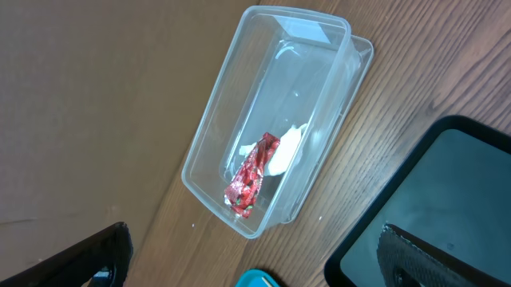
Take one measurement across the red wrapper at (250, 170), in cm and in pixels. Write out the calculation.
True size ≈ 13.3 cm
Endpoints: (234, 210), (267, 132)
Apparent size = √((267 - 234)² + (210 - 132)²) = 85 px
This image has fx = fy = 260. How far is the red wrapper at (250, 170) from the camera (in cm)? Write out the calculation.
Depth = focal length × true size / apparent size = 260 × 13.3 / 85 = 40.7 cm
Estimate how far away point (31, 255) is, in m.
0.471
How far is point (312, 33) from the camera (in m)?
0.390
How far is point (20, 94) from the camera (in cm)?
34.3
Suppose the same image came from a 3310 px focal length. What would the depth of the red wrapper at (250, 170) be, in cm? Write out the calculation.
Depth = focal length × true size / apparent size = 3310 × 13.3 / 85 = 517.9 cm
